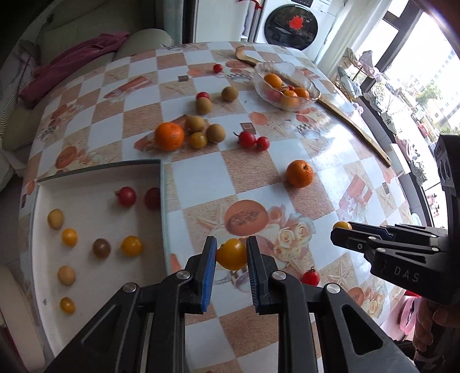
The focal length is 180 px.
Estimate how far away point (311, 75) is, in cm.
36.2
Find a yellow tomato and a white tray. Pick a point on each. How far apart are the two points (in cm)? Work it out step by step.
Yellow tomato: at (231, 253), depth ≈ 10.9 cm
White tray: at (95, 175), depth ≈ 16.7 cm
Offset in the image plane ≈ 17.6 cm
Depth offset = 16.7 − 10.9 = 5.8 cm
Straight-line distance = √(offset in the image plane² + depth offset²) = √(17.6² + 5.8²) = 18.5 cm
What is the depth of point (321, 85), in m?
0.350
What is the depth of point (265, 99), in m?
0.271
